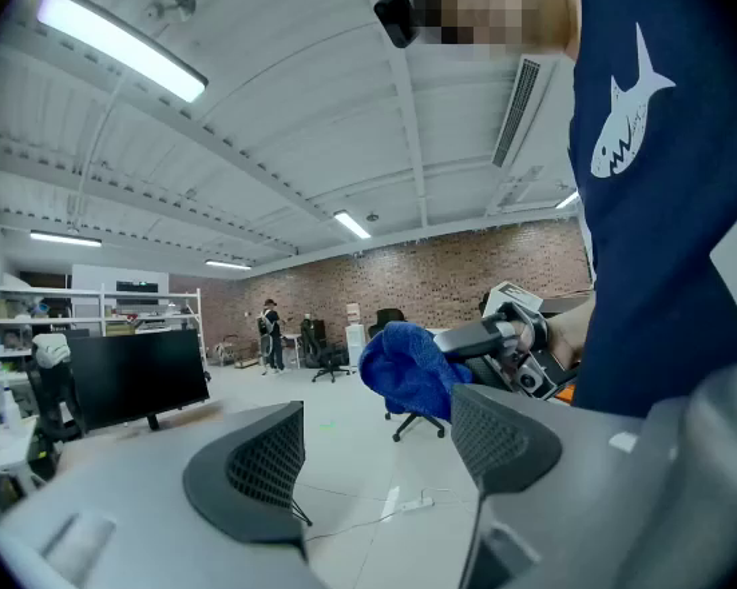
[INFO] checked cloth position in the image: not visible
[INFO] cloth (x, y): [412, 367]
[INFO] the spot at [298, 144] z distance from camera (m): 1.8
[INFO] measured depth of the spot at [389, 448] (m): 1.5
